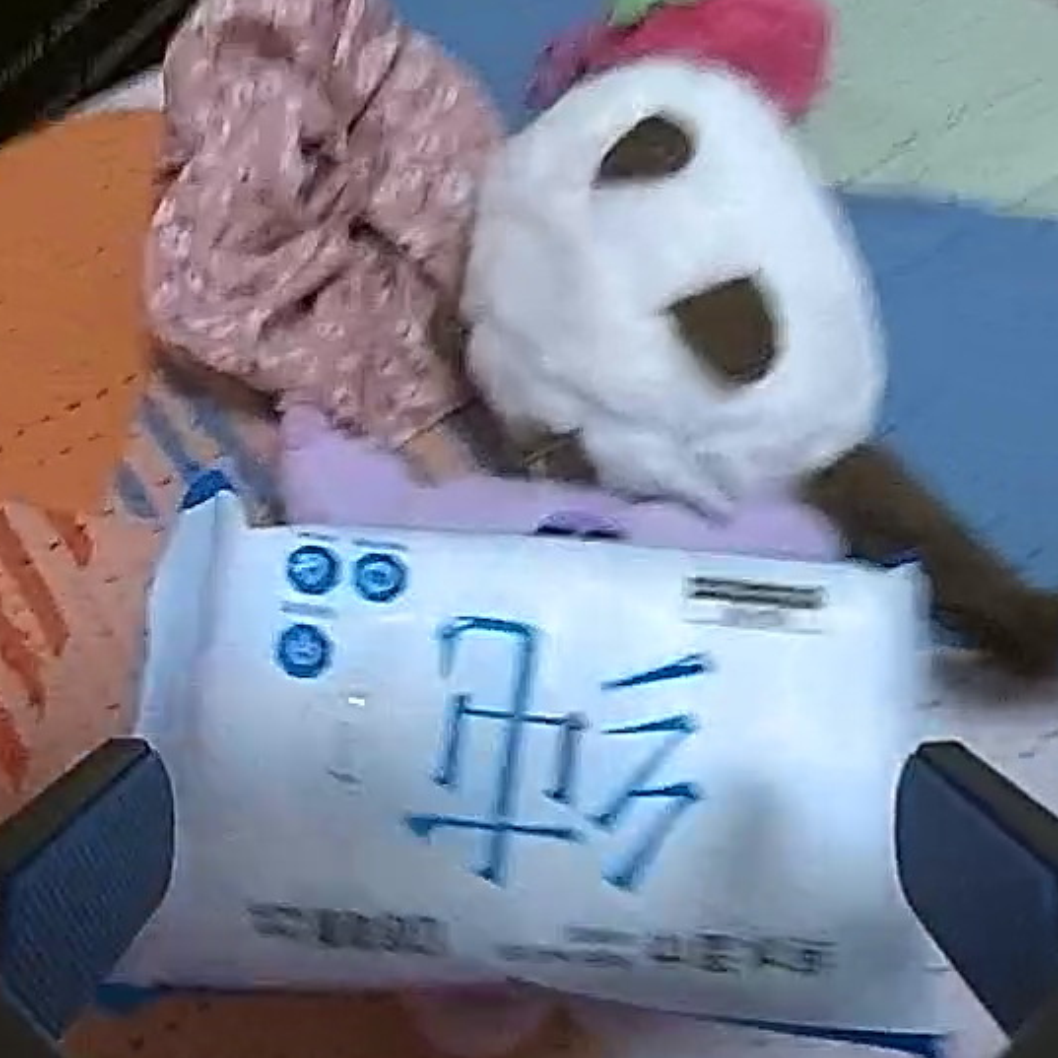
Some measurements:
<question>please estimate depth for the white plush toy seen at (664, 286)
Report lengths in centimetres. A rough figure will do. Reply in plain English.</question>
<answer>That's 25 cm.</answer>
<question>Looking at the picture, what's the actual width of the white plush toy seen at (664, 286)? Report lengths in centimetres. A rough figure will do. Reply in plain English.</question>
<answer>Just about 7 cm.</answer>
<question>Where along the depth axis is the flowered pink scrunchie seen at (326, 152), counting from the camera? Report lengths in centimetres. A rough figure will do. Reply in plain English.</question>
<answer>Depth: 31 cm.</answer>
